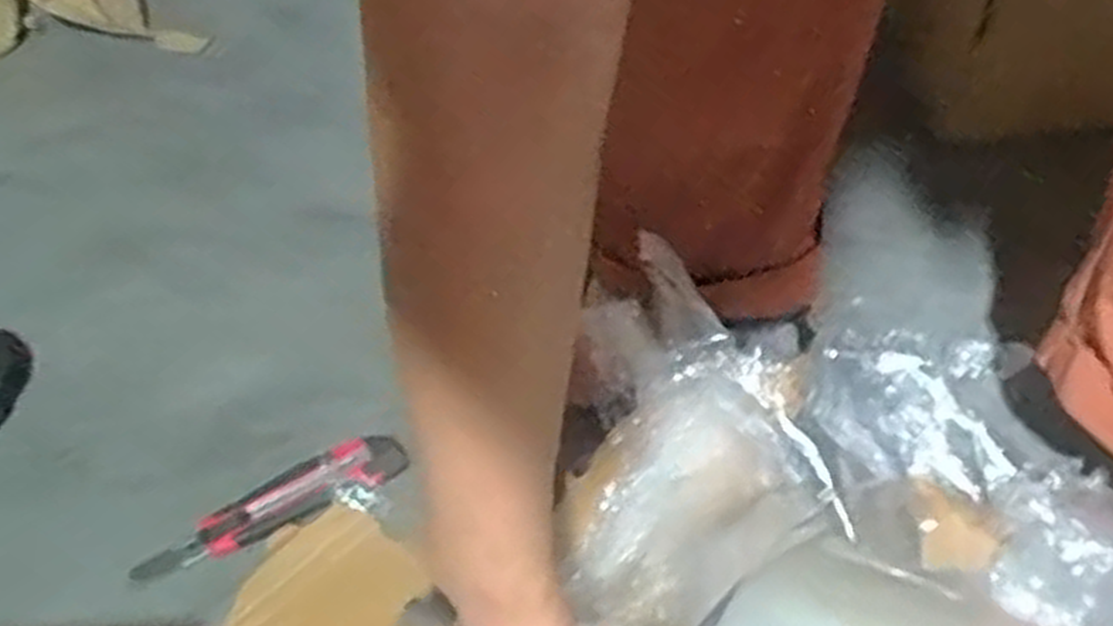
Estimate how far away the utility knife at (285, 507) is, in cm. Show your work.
Edge pixels: (130, 580), (405, 451)
Real span across the line of sight ≈ 21.0 cm
Span in pixels = √((405 - 130)² + (580 - 451)²) = 304 px
Focal length ≈ 1040 px
Distance from the camera = focal length × real span / span in pixels = 1040 × 21.0 / 304 = 71.8 cm
